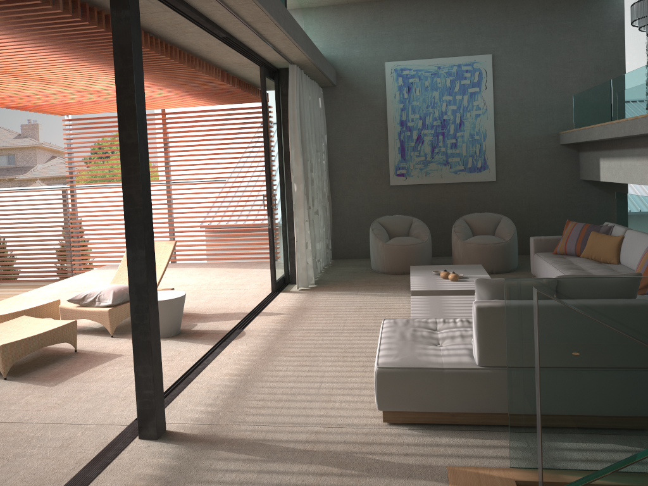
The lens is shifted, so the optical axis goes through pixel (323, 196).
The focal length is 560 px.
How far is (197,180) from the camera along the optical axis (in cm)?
1907

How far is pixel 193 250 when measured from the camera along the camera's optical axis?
10083mm

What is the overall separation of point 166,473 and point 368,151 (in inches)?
277

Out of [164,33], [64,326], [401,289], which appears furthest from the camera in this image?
[401,289]

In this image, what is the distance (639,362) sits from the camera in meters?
2.74

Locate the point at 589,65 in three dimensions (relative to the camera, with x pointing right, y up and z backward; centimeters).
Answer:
(420, 207, -885)

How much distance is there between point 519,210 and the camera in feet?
30.0

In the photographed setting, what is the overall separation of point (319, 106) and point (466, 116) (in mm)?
2425

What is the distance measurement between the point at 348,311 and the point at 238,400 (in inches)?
95.6

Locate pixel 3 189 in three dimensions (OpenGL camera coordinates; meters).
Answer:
(-11.58, 0.24, -20.20)

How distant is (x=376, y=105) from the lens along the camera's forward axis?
939 cm

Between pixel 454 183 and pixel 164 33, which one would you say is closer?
pixel 164 33

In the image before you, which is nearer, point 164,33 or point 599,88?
point 164,33

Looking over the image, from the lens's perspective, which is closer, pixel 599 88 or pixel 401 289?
pixel 401 289

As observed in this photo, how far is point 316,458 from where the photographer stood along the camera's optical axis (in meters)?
3.05

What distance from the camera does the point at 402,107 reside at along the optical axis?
366 inches

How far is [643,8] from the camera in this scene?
816 centimetres

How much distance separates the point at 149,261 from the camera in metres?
3.34

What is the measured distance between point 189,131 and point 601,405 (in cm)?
841

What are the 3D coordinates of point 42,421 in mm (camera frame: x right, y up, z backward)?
(-1881, -1505, -3740)

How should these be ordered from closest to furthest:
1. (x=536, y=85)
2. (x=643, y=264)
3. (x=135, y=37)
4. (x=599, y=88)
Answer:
(x=135, y=37)
(x=643, y=264)
(x=599, y=88)
(x=536, y=85)

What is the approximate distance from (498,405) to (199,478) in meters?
1.71

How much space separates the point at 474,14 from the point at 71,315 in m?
7.34
